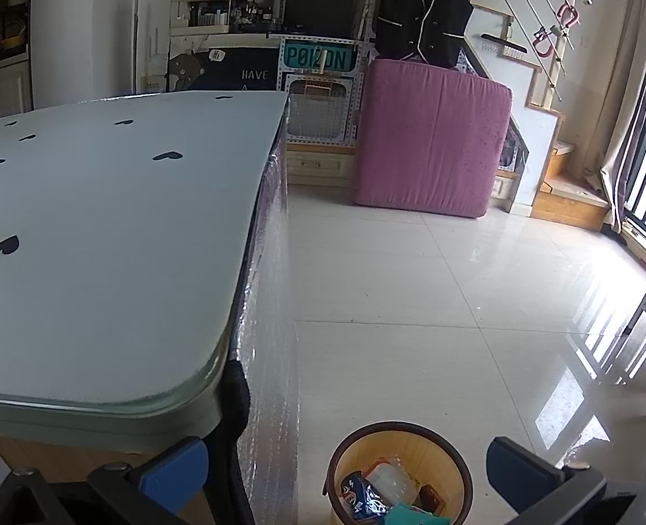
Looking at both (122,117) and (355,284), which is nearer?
(122,117)

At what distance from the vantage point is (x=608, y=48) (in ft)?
6.845

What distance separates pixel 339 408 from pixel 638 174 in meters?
2.567

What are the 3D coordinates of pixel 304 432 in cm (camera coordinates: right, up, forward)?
(-4.6, -40.5, 95.3)

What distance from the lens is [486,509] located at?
0.790m

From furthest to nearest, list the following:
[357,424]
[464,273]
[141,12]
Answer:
1. [141,12]
2. [464,273]
3. [357,424]

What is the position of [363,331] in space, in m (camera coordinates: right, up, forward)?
(0.125, -0.215, 1.303)

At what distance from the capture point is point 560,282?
5.728 ft

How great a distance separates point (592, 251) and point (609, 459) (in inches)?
62.01

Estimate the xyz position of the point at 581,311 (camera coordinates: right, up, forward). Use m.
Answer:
(1.108, -0.167, 1.565)

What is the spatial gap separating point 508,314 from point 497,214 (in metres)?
1.016

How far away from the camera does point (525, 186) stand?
7.389ft

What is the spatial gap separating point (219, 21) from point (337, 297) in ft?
5.202

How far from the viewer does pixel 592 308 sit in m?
1.598

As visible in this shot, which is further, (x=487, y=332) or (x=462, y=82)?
(x=462, y=82)

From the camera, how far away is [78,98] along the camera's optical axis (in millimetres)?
1905

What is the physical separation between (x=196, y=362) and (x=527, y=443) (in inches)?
43.60

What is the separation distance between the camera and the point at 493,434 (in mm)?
986

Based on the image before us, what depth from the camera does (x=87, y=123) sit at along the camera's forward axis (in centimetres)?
45.2

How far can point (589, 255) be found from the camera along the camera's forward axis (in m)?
2.073

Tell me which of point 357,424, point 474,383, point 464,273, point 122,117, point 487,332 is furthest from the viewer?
point 464,273

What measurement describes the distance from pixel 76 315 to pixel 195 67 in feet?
7.210

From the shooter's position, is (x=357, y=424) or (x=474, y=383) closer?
(x=357, y=424)
